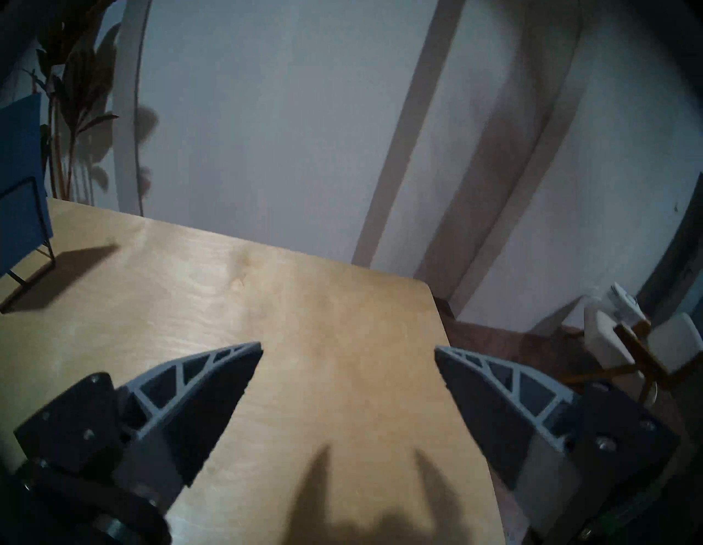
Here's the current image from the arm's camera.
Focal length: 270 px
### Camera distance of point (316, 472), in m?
0.225 m

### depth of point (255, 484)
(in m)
0.203 m

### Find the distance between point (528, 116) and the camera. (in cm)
120.3 cm

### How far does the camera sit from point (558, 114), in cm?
112.3 cm

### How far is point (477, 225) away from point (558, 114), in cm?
73.0 cm

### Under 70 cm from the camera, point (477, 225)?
nope

